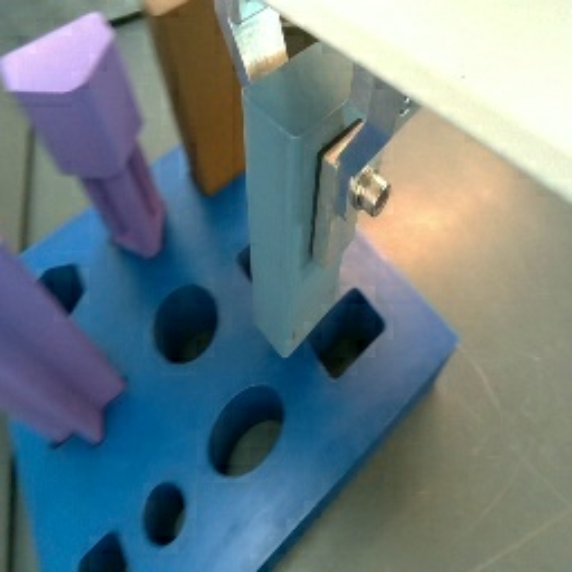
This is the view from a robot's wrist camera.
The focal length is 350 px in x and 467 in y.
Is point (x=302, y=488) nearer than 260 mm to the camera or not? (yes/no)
yes
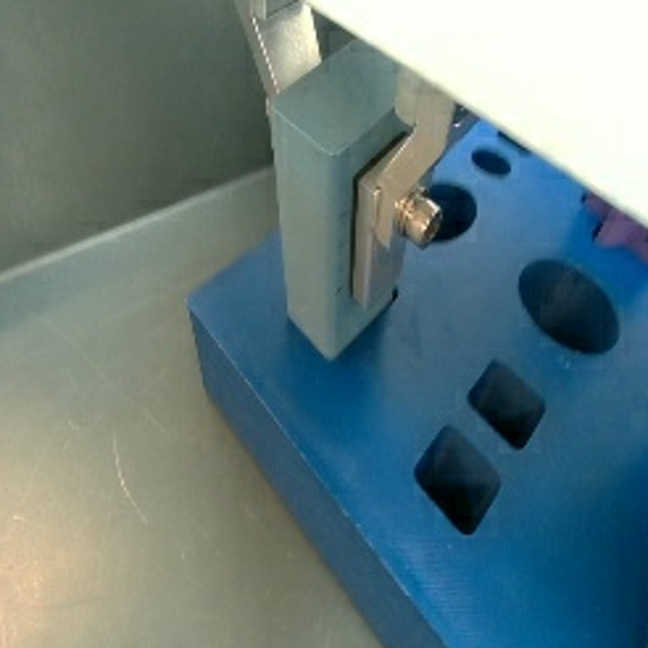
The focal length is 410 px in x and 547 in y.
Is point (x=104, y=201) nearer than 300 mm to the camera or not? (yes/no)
yes
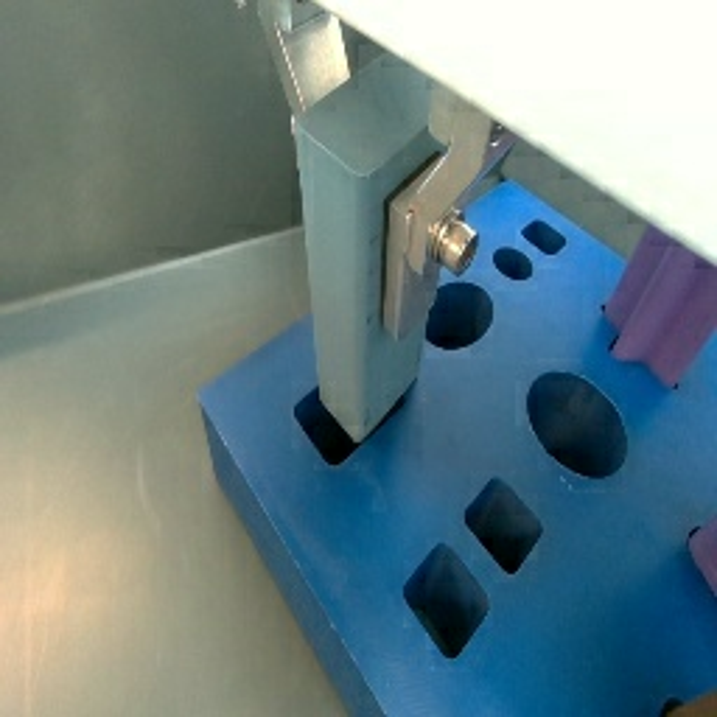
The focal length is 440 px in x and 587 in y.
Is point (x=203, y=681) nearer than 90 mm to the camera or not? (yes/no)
no
